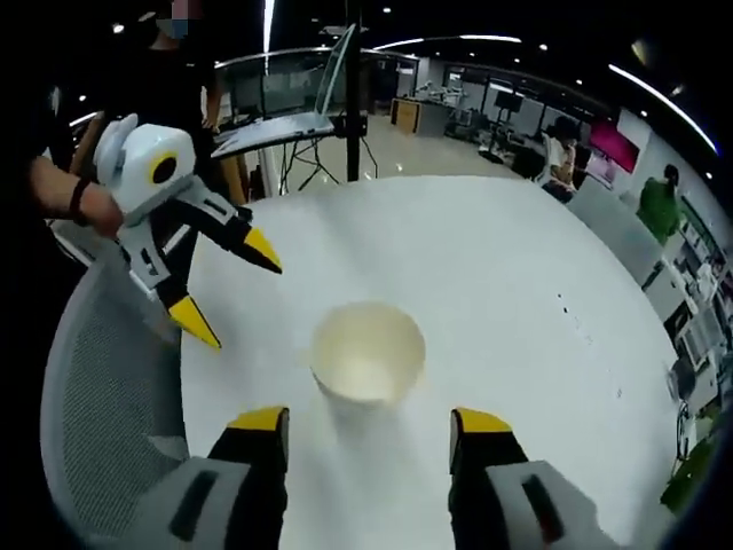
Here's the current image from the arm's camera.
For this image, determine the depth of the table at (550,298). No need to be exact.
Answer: 35 cm
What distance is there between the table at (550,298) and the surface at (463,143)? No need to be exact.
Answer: 478 cm
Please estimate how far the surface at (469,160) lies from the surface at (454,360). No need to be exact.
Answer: 369 cm
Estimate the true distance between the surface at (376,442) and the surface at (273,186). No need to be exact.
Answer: 196 cm
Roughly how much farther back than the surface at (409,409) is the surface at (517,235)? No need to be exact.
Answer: 24 cm
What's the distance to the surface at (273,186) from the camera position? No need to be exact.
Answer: 169 cm
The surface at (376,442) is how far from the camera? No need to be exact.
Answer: 21 cm
